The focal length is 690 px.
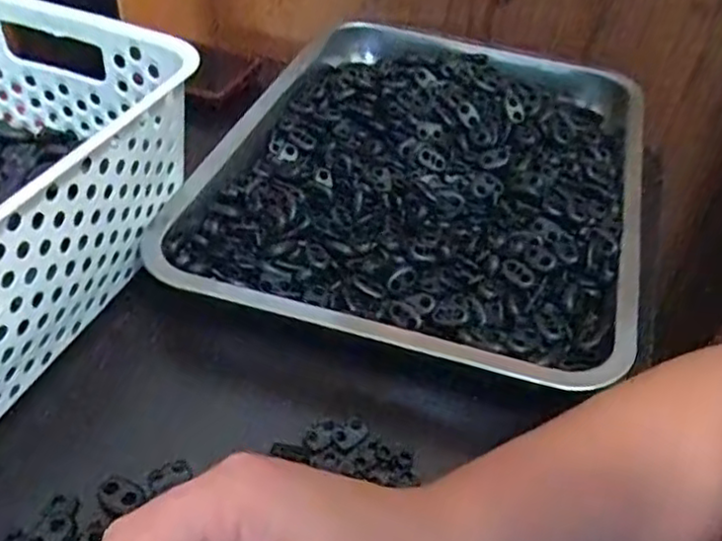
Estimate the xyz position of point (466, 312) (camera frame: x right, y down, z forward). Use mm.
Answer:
(59, 23, 383)

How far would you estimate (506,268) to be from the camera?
1.317ft

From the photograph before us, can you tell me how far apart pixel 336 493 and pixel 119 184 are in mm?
204

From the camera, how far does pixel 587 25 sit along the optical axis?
883 mm

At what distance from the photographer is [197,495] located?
0.21 metres

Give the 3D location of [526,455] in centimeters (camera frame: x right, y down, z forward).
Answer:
(6.6, 7.4, 27.4)

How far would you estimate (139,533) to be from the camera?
0.672ft

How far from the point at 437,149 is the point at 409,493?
28.5 centimetres

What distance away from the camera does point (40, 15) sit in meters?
0.43

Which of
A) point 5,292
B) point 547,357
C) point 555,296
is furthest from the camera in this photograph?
point 555,296

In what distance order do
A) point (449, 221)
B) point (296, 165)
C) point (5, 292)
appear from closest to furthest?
point (5, 292), point (449, 221), point (296, 165)

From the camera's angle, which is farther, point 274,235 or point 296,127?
point 296,127

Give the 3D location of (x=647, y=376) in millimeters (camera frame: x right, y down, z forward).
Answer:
(138, 51, 330)

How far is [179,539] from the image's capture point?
20.8 cm

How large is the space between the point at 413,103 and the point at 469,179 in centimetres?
8.9

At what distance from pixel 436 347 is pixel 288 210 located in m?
0.14

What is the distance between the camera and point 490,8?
0.76m

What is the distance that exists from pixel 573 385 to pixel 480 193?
0.16m

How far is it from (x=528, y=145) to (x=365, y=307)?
0.19 m

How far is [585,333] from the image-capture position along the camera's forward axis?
0.37 m

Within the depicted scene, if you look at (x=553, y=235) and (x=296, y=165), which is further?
(x=296, y=165)

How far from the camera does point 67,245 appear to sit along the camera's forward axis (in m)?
0.33

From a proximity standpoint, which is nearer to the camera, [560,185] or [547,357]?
[547,357]
